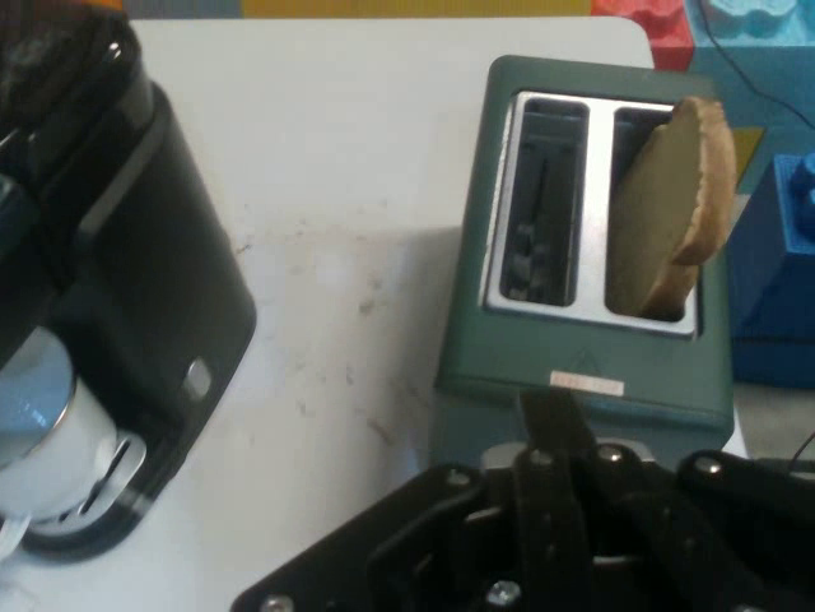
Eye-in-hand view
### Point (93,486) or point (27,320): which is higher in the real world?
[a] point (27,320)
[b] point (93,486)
[a]

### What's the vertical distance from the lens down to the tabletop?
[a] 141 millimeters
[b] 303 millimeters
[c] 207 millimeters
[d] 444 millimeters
[d]

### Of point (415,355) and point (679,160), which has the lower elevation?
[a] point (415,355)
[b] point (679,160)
[a]

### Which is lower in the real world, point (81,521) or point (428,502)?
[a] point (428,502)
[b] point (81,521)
[b]

